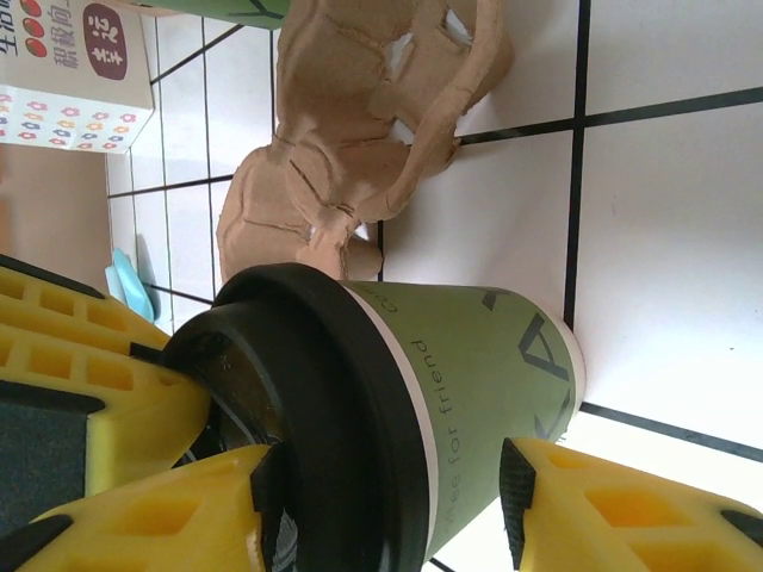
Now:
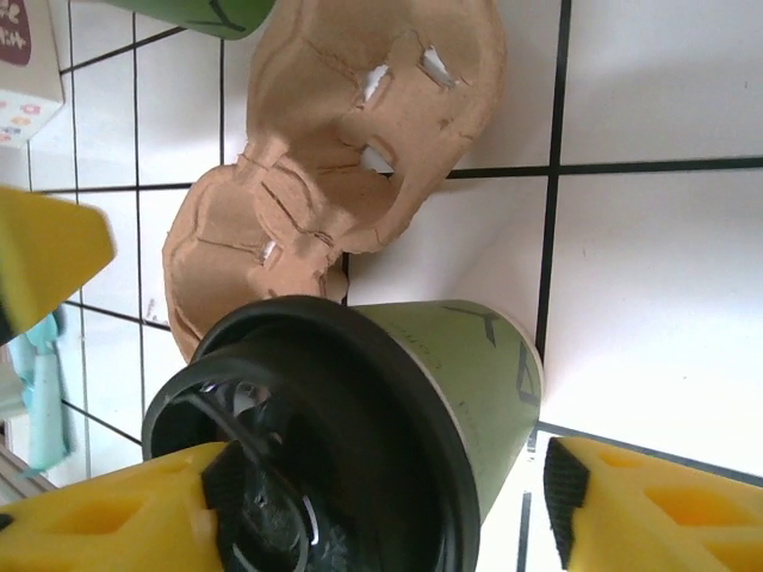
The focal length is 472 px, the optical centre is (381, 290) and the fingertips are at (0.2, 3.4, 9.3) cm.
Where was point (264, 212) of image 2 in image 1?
[292, 188]
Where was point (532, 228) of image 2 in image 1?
[558, 189]
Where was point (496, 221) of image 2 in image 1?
[522, 184]
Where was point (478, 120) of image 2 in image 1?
[475, 71]
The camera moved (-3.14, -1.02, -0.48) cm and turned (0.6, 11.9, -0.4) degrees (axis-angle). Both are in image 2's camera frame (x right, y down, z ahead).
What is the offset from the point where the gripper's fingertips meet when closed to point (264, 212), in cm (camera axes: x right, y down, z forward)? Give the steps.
In image 1: (292, 188)
Lens distortion: small
With the camera's turn undone = (292, 188) rotated by (-0.6, -11.9, 0.4) degrees = (186, 186)
Shift in x = 186 - 264 = -78 px
Pixels from centre = 186 - 381 = -195 px
Depth = (focal length * move right - pixels from centre * move ahead) / shift = (472 * (-3.14) - (-195) * (-0.48)) / (-78) = (-1482.08 - 93.6) / (-78) = -1575.68 / (-78) = 20.2 cm
Right of the camera = (x - centre x) * depth / focal length = (264 - 381) * 20.2 / 472 = -5.0 cm
Down from the camera = (y - centre y) * depth / focal length = (212 - 290) * 20.2 / 472 = -3.3 cm
Offset = (right, down, depth) - fingertips = (-5.0, -3.3, 20.2) - (0.2, 3.4, 9.3) = (-5.2, -6.7, 10.9) cm
Would the fingertips close on that exact spot? no
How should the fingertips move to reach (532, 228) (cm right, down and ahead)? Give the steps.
In image 1: (558, 189)
Lens distortion: small
With the camera's turn undone = (558, 189) rotated by (-0.6, -11.9, 0.4) degrees = (453, 200)
Shift in x = 453 - 532 = -79 px
Pixels from centre = 453 - 381 = 72 px
Depth = (focal length * move right - pixels from centre * move ahead) / shift = (472 * (-3.14) - 72 * (-0.48)) / (-79) = (-1482.08 - (-34.56)) / (-79) = -1447.52 / (-79) = 18.3 cm
Right of the camera = (x - centre x) * depth / focal length = (532 - 381) * 18.3 / 472 = 5.9 cm
Down from the camera = (y - centre y) * depth / focal length = (228 - 290) * 18.3 / 472 = -2.4 cm
Offset = (right, down, depth) - fingertips = (5.9, -2.4, 18.3) - (0.2, 3.4, 9.3) = (5.7, -5.8, 9.0) cm
Would the fingertips close on that exact spot? no
